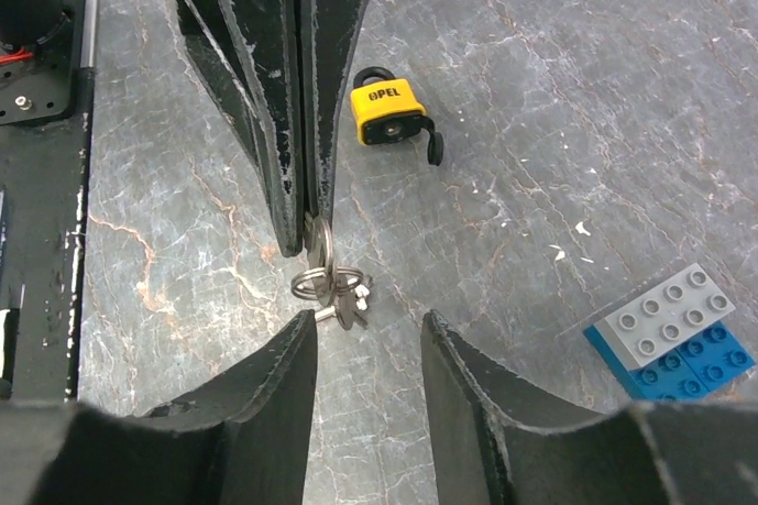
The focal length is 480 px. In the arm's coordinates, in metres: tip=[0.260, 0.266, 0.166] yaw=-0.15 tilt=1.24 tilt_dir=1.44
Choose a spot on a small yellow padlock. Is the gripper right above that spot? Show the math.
Small yellow padlock: at (391, 116)
Where the gripper would land: (385, 380)
Error right in the picture ≈ 0.007 m
Error up in the picture ≈ 0.176 m
Picture right, in the arm's axes = (cos(yaw), sin(yaw)) = (cos(-0.15), sin(-0.15)) = (0.989, -0.149)
Picture up, in the arm's axes = (-sin(yaw), cos(yaw)) = (0.149, 0.989)
Move = error right × picture right + error up × picture up = 0.007 × (0.989, -0.149) + 0.176 × (0.149, 0.989) = (0.033, 0.173) m
Goal = tip + move = (0.260, 0.266) + (0.033, 0.173) = (0.293, 0.439) m
Distance to move = √(0.033² + 0.173²) = 0.176 m
Lined up (within 0.02 m)? 0.176 ≥ 0.02, so no
